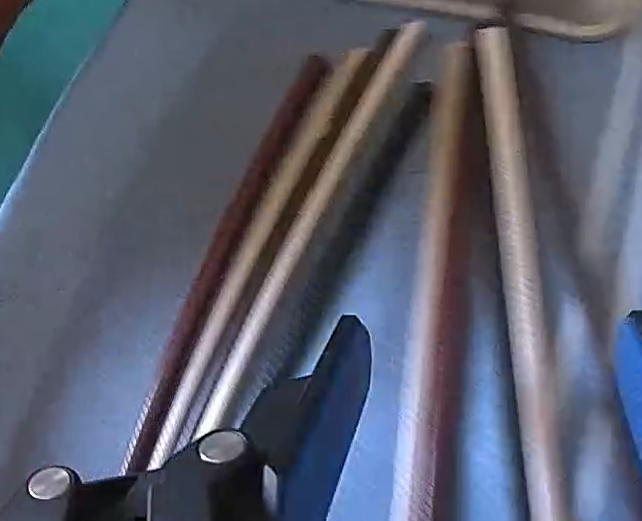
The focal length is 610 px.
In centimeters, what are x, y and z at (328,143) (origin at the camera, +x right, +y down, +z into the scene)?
(0.2, -4.0, 20.9)

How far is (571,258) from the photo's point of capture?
0.157 meters

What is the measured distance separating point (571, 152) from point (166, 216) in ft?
0.474

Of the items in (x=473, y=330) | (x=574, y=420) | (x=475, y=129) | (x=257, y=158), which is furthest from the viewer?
(x=257, y=158)

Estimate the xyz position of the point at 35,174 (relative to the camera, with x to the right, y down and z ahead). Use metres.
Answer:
(-0.126, -0.032, 0.243)

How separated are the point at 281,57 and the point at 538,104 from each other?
11.2cm

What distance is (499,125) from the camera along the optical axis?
0.181m

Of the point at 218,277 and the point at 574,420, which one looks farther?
the point at 218,277

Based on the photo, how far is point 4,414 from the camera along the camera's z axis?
20.6cm

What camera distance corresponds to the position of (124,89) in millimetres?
256

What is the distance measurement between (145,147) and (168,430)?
0.120 metres

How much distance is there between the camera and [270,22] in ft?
0.858

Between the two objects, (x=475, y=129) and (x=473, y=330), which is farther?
(x=475, y=129)

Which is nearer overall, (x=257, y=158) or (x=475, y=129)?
(x=475, y=129)

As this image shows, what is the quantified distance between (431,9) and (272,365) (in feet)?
0.501

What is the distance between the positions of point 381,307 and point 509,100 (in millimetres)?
77

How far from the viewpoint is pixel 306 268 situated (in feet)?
0.620

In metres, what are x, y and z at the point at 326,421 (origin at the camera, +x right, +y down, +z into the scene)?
(0.000, 0.024, 0.091)

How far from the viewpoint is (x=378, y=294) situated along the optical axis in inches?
6.90

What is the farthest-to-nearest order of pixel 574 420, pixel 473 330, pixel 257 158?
1. pixel 257 158
2. pixel 473 330
3. pixel 574 420

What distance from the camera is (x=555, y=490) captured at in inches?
5.08

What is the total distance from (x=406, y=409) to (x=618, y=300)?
6.3 centimetres

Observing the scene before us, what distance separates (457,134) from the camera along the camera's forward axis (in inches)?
7.40
